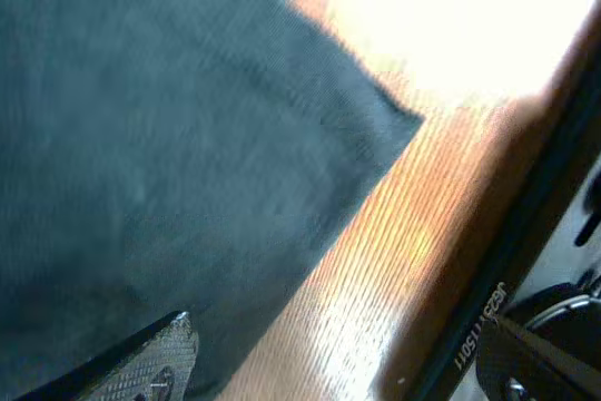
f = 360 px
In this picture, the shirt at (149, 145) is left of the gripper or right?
left
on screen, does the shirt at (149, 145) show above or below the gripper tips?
The shirt at (149, 145) appears above the gripper tips in the photo.
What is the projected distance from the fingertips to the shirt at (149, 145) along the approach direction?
4.1 centimeters ahead.
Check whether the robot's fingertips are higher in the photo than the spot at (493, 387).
Yes.
